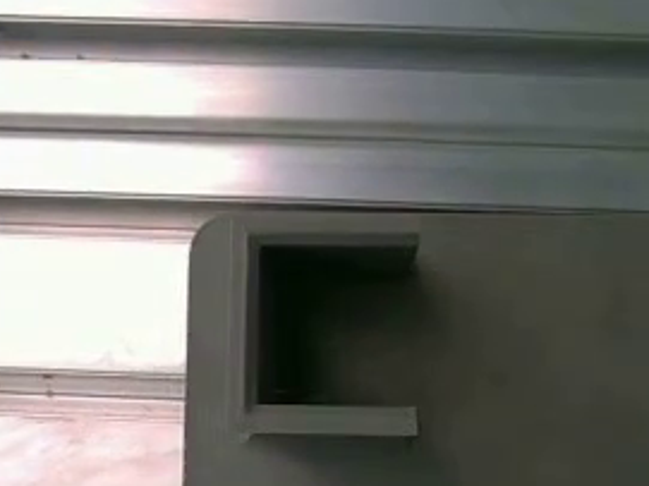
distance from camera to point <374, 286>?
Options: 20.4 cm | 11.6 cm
20.4 cm
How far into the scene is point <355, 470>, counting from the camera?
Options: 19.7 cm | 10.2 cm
19.7 cm
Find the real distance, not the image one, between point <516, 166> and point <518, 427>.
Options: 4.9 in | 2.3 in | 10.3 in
2.3 in
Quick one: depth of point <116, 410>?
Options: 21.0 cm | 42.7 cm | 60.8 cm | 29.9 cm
21.0 cm
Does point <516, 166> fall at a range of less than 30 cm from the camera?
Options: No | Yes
Yes
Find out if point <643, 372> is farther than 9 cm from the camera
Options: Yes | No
Yes
